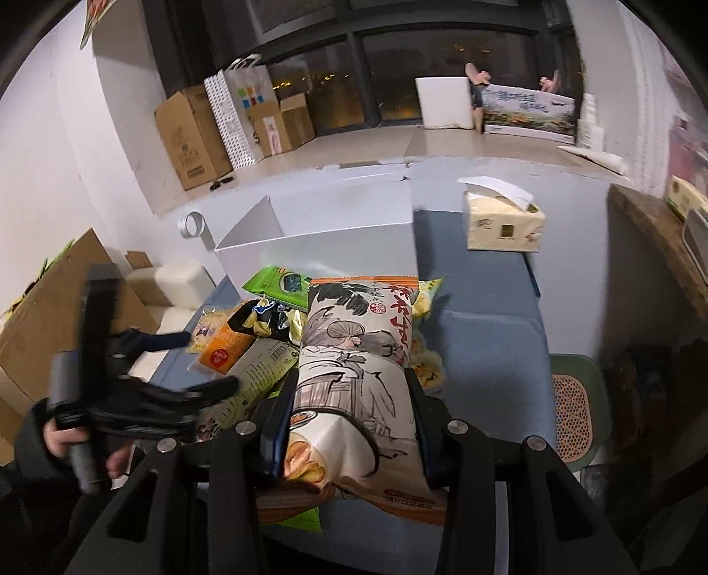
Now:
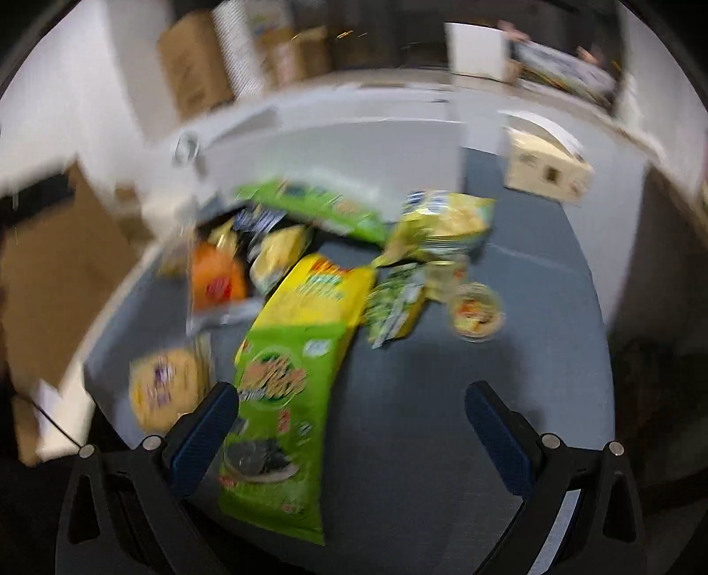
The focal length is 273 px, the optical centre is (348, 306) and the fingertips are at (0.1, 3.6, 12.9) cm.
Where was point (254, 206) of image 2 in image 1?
[262, 298]
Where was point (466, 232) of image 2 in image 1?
[412, 314]
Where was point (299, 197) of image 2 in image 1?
[295, 289]
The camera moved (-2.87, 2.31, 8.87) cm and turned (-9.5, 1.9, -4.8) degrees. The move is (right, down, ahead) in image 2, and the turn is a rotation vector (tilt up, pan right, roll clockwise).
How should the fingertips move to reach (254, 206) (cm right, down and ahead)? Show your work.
In image 1: (262, 298)
Lens distortion: too large to triangulate
Estimated depth ≈ 22.6 cm
Right of the camera ≈ -8.6 cm
Down from the camera ≈ -9.1 cm
Offset = (right, down, depth) − fingertips = (-8.6, -9.1, 22.6) − (0.1, 3.6, 12.9) = (-8.7, -12.7, 9.7) cm
Between the fingers? no
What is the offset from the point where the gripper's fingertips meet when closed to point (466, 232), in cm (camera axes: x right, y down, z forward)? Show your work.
In image 1: (412, 314)
Lens distortion: too large to triangulate
Estimated depth ≈ 18.2 cm
Right of the camera ≈ 8.6 cm
Down from the camera ≈ -5.4 cm
Offset = (right, down, depth) − fingertips = (8.6, -5.4, 18.2) − (0.1, 3.6, 12.9) = (8.5, -9.0, 5.3) cm
Between the fingers? no
